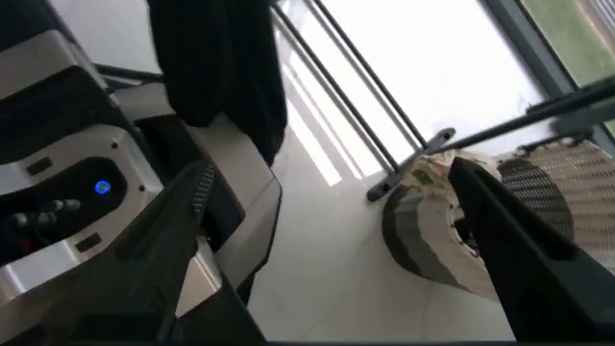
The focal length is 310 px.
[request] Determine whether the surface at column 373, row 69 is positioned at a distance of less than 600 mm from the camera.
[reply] no
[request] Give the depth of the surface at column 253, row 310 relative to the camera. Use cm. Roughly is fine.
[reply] around 85 cm
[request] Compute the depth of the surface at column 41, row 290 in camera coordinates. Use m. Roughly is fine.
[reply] around 0.33 m
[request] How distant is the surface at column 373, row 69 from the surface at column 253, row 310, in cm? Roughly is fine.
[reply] around 85 cm
